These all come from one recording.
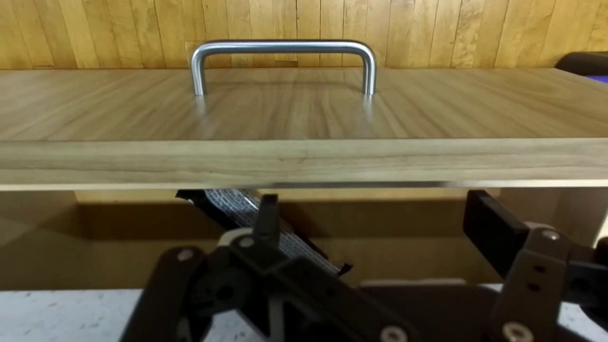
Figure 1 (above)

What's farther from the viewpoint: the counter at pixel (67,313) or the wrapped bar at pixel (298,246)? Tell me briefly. The wrapped bar is deeper.
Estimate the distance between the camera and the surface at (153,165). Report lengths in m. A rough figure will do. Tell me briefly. Roughly 0.15 m.
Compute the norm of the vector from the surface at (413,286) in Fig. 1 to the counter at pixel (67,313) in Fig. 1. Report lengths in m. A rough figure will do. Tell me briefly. About 0.15 m.
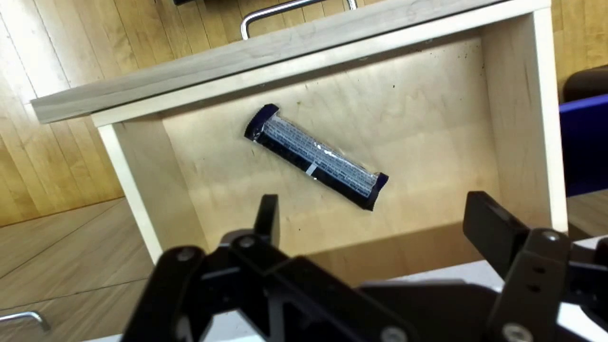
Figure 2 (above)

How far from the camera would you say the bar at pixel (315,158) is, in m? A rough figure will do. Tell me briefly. Maybe 0.36 m.
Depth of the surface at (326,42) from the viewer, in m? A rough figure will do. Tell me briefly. 0.25 m or so.
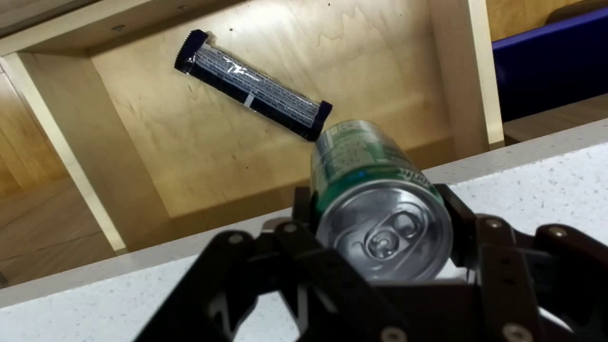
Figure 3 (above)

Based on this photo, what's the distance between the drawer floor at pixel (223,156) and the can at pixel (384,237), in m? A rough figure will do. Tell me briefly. Just about 0.28 m.
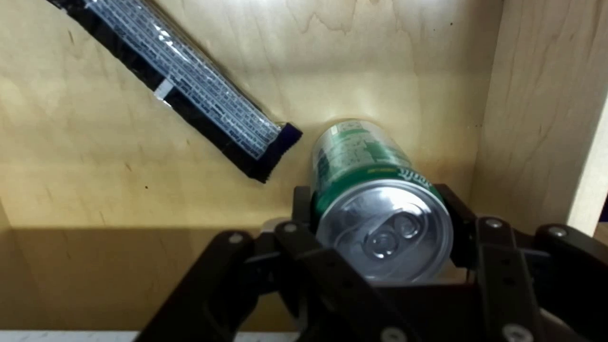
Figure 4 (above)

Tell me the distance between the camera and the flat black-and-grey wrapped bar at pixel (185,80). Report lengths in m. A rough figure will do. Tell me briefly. I'd estimate 0.19 m.
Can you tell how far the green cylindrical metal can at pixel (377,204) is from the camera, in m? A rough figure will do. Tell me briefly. Its depth is about 0.13 m.
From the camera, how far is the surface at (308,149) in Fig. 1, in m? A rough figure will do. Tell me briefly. 0.15 m or so.
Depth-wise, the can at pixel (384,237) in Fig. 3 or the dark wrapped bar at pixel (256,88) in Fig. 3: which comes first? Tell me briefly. The can is the nearer one.
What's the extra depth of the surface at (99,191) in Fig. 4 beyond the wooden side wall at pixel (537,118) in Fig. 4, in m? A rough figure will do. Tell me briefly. By about 0.08 m.
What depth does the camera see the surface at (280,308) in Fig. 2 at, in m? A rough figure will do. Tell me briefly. That's 0.10 m.
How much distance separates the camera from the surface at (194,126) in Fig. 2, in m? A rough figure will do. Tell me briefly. Estimated at 0.37 m.
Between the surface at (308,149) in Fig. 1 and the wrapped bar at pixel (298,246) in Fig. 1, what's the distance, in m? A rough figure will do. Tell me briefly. Roughly 0.15 m in a straight line.
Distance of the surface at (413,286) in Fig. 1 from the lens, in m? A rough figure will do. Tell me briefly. Depth: 0.10 m.
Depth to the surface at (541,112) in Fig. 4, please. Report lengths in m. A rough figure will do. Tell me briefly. 0.17 m from the camera.
